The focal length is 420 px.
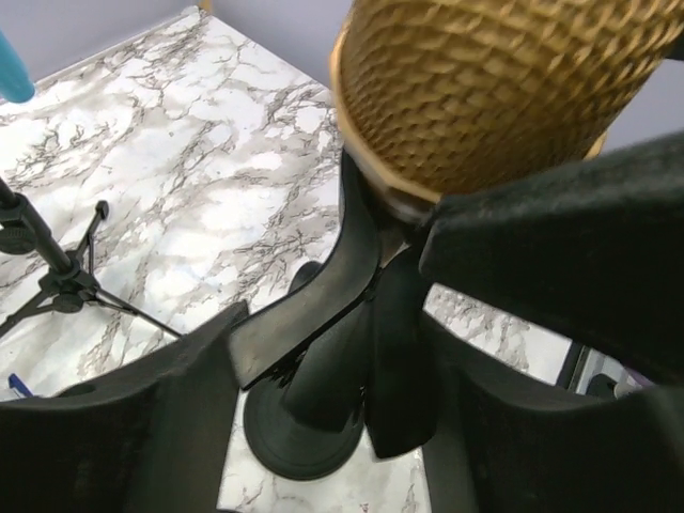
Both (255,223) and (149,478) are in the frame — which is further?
(255,223)

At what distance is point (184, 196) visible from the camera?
0.480 metres

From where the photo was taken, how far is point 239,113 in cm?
56.1

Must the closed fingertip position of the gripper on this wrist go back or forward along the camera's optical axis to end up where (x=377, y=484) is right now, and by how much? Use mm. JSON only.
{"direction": "forward", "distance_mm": 220}

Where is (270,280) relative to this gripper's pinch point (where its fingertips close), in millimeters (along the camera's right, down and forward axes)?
(-73, 1, 299)

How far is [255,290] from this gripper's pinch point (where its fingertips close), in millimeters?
303

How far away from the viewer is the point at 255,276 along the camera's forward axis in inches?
17.61

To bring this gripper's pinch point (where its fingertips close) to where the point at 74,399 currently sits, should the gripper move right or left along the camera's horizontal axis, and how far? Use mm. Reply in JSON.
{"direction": "left", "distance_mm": 39}

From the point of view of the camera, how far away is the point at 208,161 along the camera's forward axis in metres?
0.511

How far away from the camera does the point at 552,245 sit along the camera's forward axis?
0.154 ft

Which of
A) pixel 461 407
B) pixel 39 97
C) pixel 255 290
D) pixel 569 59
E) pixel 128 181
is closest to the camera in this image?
pixel 569 59

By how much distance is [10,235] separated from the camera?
0.258 metres

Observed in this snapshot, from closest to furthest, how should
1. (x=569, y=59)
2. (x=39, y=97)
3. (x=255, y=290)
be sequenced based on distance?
1. (x=569, y=59)
2. (x=255, y=290)
3. (x=39, y=97)

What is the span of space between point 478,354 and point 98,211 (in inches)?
17.62

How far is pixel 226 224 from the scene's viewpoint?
47.2 centimetres

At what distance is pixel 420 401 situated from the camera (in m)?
0.104

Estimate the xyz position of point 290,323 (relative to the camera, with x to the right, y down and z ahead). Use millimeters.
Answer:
(-13, 15, 101)

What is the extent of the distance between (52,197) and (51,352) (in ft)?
0.582

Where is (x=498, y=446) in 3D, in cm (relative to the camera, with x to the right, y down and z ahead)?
(2.3, 2.7, 6.1)

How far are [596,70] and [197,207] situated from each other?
1.523 feet

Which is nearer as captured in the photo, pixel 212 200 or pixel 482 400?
pixel 482 400

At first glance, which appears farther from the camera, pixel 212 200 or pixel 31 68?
pixel 31 68

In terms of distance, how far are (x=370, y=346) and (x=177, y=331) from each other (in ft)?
1.131

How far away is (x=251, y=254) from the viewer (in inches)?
18.07

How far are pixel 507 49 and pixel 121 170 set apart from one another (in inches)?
20.11

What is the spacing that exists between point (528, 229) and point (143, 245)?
0.458 meters

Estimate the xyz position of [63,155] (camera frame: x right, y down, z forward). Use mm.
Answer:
(-325, -122, 478)
